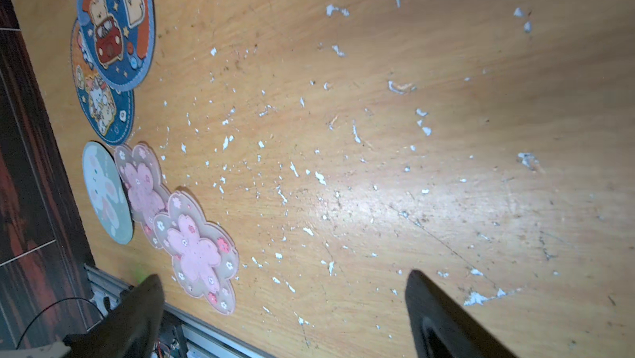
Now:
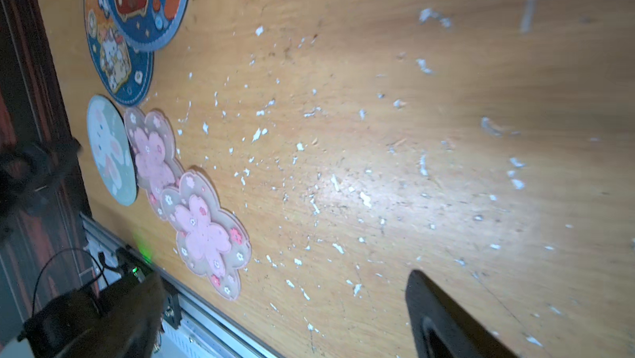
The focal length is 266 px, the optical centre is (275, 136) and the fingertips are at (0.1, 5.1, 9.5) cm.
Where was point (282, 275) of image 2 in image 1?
[268, 274]
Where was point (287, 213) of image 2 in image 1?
[262, 210]
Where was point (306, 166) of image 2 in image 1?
[268, 161]
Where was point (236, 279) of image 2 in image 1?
[230, 291]
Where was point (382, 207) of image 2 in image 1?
[334, 181]
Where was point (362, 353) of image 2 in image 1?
[349, 333]
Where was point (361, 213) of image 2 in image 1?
[319, 191]
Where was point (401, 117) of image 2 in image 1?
[331, 96]
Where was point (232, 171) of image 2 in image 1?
[211, 182]
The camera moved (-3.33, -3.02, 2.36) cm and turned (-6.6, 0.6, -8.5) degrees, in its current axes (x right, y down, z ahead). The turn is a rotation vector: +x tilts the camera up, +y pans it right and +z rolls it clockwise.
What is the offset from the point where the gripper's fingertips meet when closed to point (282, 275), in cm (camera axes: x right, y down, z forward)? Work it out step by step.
Same point in image 1: (268, 274)
Lens distortion: small
Corrected for the turn = (268, 274) rotated by (6.6, -0.6, 8.5) degrees = (249, 235)
Parallax in y = 235 - 275 = -40 px
Pixels from centre = 235 - 136 = 99 px
Depth = (focal length · move down - pixels from centre · move ahead) / parallax = (266 · (-3.02) - 99 · 2.36) / (-40) = (-803.32 - 233.64) / (-40) = -1036.96 / (-40) = 25.9 cm
Right of the camera ≈ 0.6 cm
Down from the camera ≈ 12.7 cm
From the fingertips = (right, down, depth) - fingertips = (0.6, 12.7, 25.9) - (0.1, 5.1, 9.5) = (0.5, 7.6, 16.4) cm
Would closing now pinch that exact spot? no
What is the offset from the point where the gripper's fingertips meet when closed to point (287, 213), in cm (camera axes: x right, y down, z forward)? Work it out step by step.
Same point in image 1: (262, 210)
Lens distortion: small
Corrected for the turn = (262, 210) rotated by (6.6, -0.6, 8.5) degrees = (251, 175)
Parallax in y = 175 - 213 = -38 px
Pixels from centre = 175 - 136 = 39 px
Depth = (focal length · move down - pixels from centre · move ahead) / parallax = (266 · (-3.02) - 39 · 2.36) / (-38) = (-803.32 - 92.04) / (-38) = -895.36 / (-38) = 23.6 cm
Right of the camera ≈ 1.1 cm
Down from the camera ≈ 6.4 cm
From the fingertips = (right, down, depth) - fingertips = (1.1, 6.4, 23.6) - (0.1, 5.1, 9.5) = (1.0, 1.3, 14.1) cm
Would closing now pinch that exact spot? no
